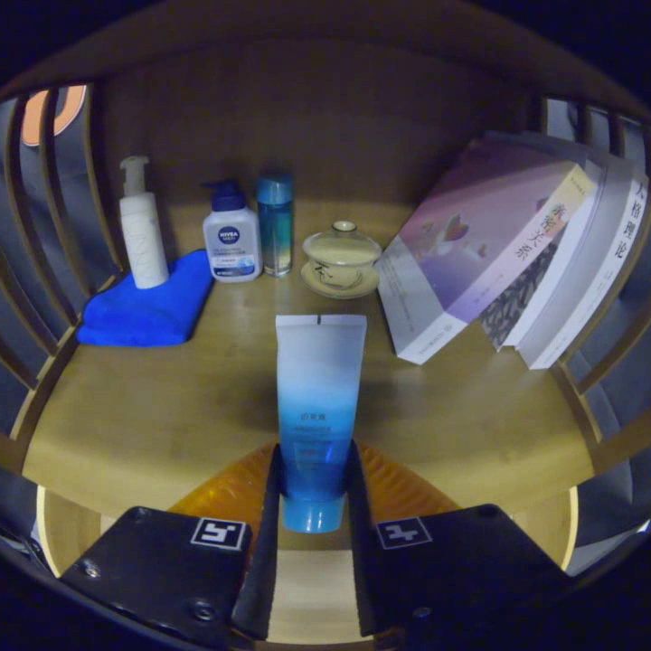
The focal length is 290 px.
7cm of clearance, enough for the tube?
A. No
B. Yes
B

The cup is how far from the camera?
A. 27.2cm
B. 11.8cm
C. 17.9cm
A

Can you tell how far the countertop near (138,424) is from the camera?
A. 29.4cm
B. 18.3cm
B

